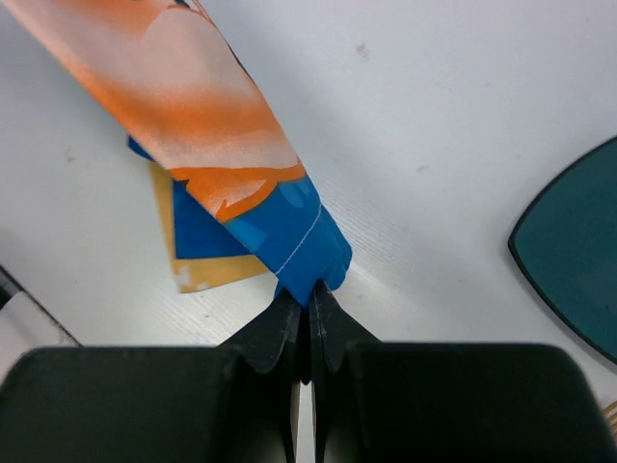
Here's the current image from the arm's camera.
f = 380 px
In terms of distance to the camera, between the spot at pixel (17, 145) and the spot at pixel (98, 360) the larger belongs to the spot at pixel (17, 145).
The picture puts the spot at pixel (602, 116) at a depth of 38.2 cm.
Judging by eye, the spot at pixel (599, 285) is 34.0 cm from the camera.
